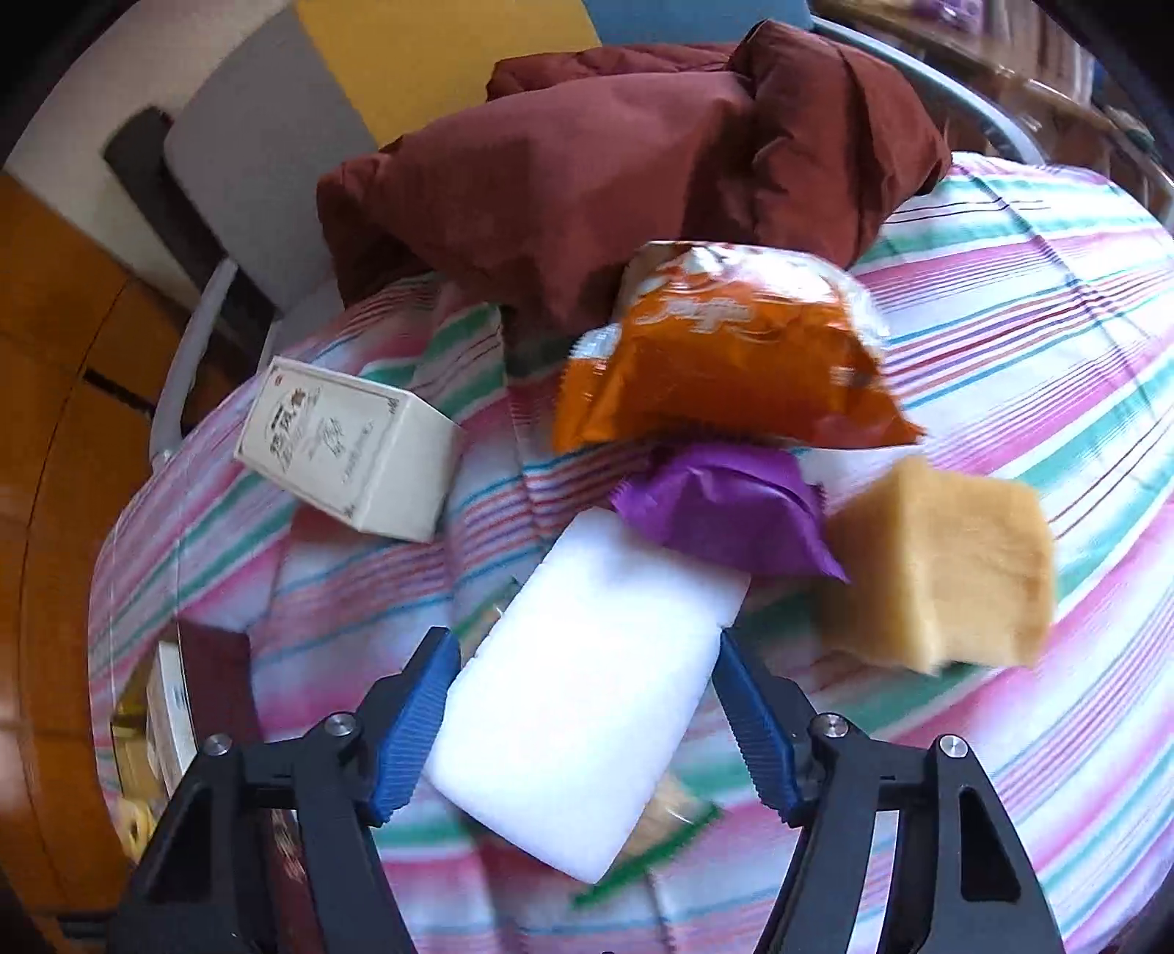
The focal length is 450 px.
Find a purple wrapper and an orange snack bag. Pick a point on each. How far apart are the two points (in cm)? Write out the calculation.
Purple wrapper: at (727, 514), depth ≈ 11.8 cm
Orange snack bag: at (727, 368), depth ≈ 12.0 cm
Gap across the image ≈ 4.2 cm
Depth gap = 12.0 - 11.8 = 0.2 cm
Total distance = sqrt(gap across the image^2 + depth gap^2) = sqrt(4.2^2 + 0.2^2) = 4.2 cm
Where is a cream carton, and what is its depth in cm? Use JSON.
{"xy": [353, 448], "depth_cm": 15.0}
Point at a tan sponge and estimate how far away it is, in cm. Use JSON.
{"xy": [940, 566], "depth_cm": 8.9}
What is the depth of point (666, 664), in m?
0.110
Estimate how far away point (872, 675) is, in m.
0.124
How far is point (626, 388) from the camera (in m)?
0.136
